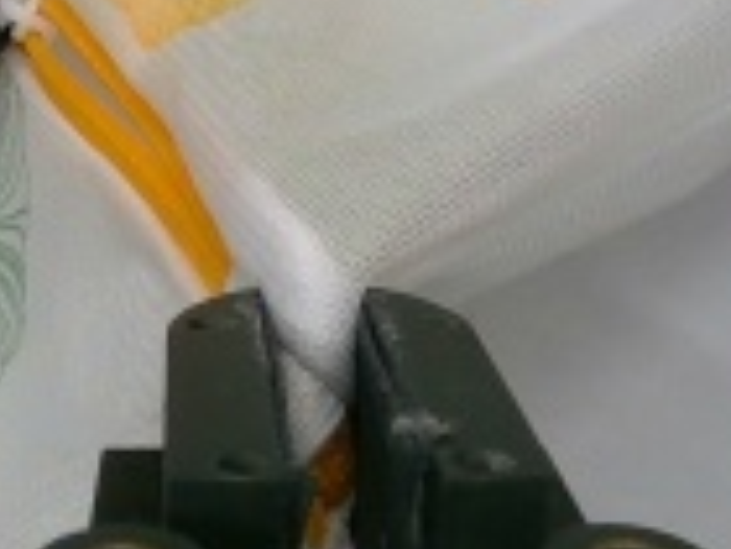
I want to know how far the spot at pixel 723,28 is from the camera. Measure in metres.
0.142 metres
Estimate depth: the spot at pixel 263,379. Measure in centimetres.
8.9 centimetres
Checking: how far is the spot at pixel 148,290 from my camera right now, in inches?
6.4 inches
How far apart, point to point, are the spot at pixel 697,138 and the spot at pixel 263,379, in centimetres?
8.2 centimetres
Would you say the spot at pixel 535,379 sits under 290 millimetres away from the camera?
Yes
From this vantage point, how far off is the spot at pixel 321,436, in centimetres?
10.1 centimetres
